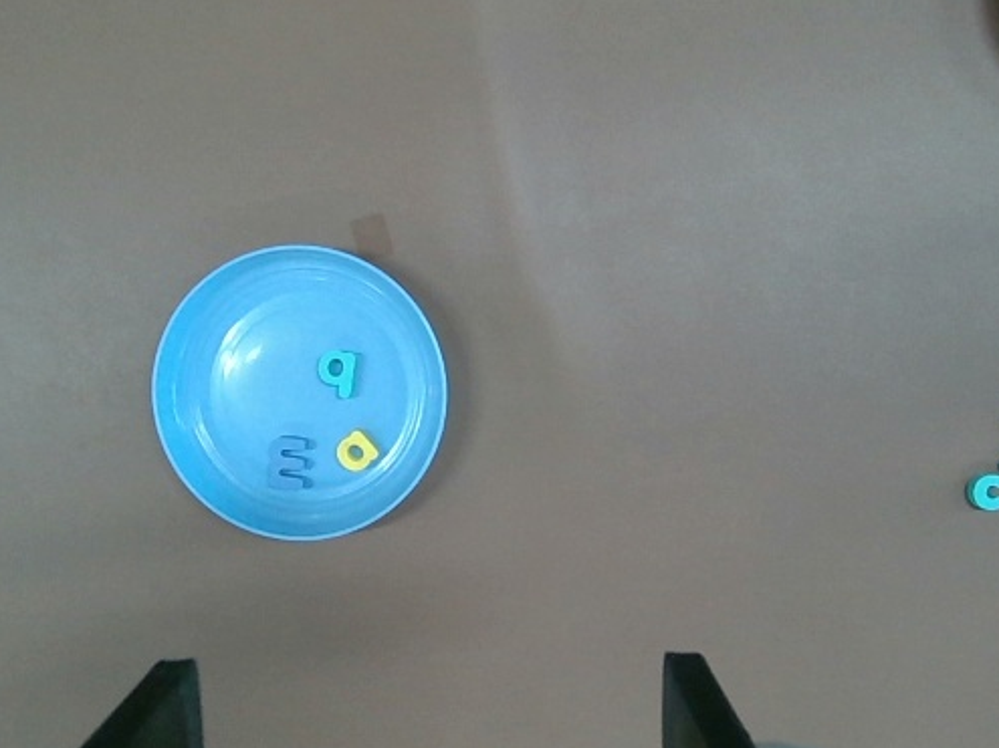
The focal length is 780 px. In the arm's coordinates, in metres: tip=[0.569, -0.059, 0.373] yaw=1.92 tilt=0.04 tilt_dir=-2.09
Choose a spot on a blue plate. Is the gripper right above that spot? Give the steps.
Blue plate: pixel (229, 388)
Going straight down, the gripper lands at: (485, 433)
Gap right in the picture ≈ -0.177 m
Gap up in the picture ≈ 0.035 m
Picture right, in the arm's axes = (cos(yaw), sin(yaw)) = (cos(1.92), sin(1.92)) = (-0.342, 0.940)
Picture up, in the arm's axes = (-sin(yaw), cos(yaw)) = (-0.940, -0.342)
Move = gap right · picture right + gap up · picture up = -0.177 · (-0.342, 0.940) + 0.035 · (-0.940, -0.342) = (0.028, -0.178) m
Target = tip + move = (0.569, -0.059) + (0.028, -0.178) = (0.597, -0.237) m
Distance to move = √(0.028² + (-0.178)²) = 0.180 m
Lined up (within 0.02 m)? 0.180 ≥ 0.02, so no
